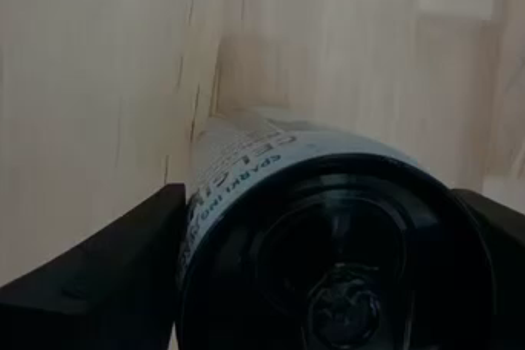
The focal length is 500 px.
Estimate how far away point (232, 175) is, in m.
0.090
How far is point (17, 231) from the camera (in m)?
0.219
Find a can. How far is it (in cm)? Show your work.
Pixel: (335, 280)
Endpoints: (181, 254), (485, 254)
Size in the image = 485 - 181 = 304 px
Real size ≈ 5.3 cm
Distance from the camera = focal length * real size / size in the image = 500 * 5.3 / 304 = 8.7 cm
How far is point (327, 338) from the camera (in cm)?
8.3
